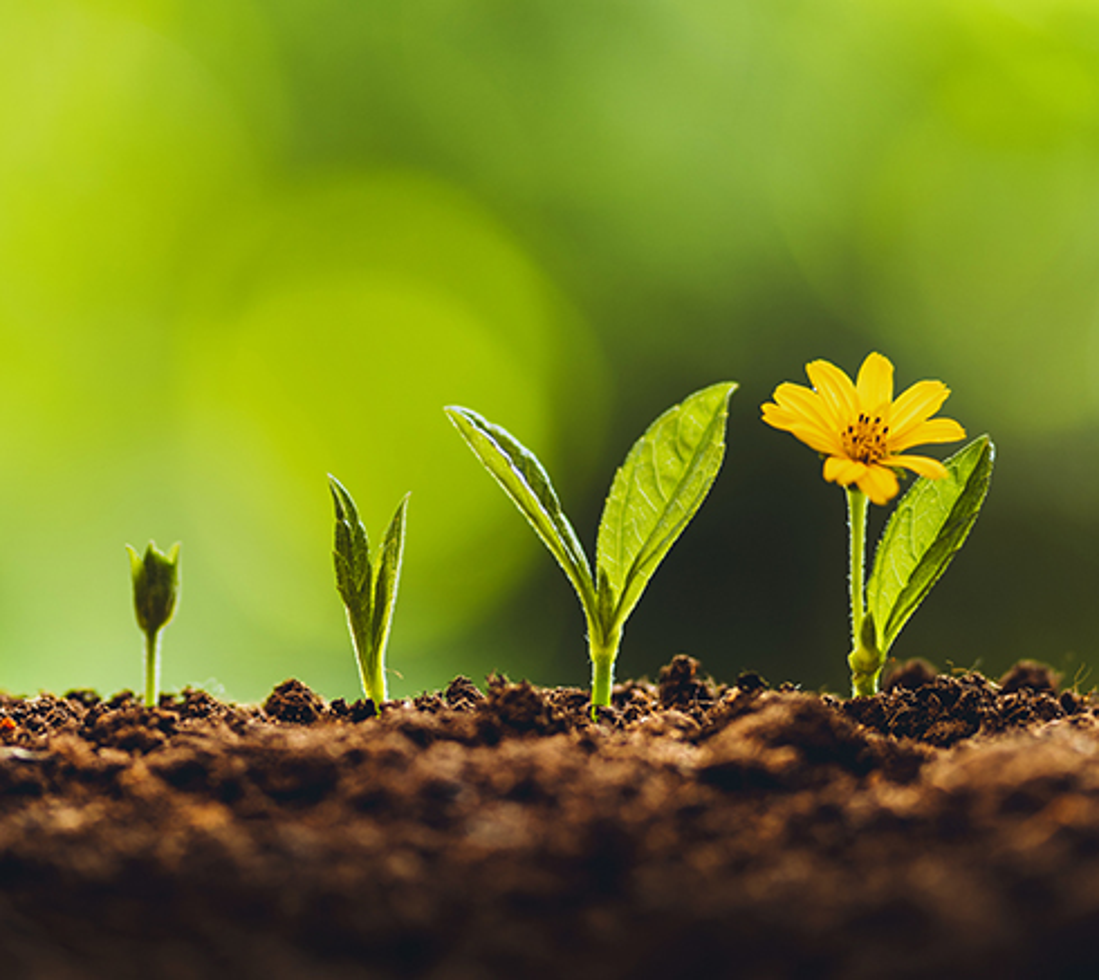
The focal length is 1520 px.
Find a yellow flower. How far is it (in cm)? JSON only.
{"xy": [864, 424], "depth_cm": 19.2}
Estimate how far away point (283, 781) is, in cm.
15.4
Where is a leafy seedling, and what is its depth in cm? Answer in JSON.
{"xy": [626, 512], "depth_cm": 19.2}
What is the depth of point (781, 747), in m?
0.159
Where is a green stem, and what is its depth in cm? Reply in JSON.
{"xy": [860, 624], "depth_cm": 18.9}
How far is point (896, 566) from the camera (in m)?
0.196
